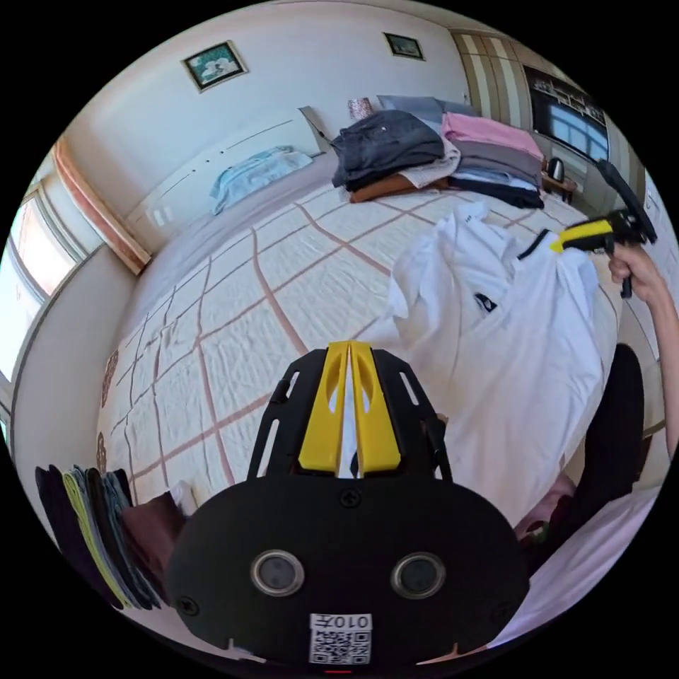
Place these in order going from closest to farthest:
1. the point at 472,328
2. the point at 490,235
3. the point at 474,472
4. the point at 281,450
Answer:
the point at 281,450 → the point at 474,472 → the point at 472,328 → the point at 490,235

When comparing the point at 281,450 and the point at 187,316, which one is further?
the point at 187,316

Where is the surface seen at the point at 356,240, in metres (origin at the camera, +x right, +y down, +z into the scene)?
(0.031, -0.230, 0.394)

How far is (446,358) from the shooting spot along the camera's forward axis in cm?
22.4

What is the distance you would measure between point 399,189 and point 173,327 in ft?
2.507

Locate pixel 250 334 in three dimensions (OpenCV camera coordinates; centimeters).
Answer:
(-16.7, -2.4, 33.9)

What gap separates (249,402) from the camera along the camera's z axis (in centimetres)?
27.2

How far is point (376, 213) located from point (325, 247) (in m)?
0.178

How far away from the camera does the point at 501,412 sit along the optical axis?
0.583 ft

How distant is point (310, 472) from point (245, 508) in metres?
0.025

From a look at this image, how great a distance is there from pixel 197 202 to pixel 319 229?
1.790 metres

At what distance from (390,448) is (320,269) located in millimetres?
370

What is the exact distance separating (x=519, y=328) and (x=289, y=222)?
65.7cm

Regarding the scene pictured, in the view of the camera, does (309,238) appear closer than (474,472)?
No

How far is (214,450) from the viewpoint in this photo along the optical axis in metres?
0.247

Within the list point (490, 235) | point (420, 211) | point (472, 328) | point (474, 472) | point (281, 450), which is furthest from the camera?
point (420, 211)

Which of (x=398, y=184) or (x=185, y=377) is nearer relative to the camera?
(x=185, y=377)

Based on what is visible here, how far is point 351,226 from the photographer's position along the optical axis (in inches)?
17.07

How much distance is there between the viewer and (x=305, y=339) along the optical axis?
0.299 metres

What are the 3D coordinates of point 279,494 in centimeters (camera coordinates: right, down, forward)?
(-1.8, 4.2, 4.7)

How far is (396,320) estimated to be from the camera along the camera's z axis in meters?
0.270

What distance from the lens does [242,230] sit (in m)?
0.659

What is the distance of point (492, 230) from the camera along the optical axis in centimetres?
31.7
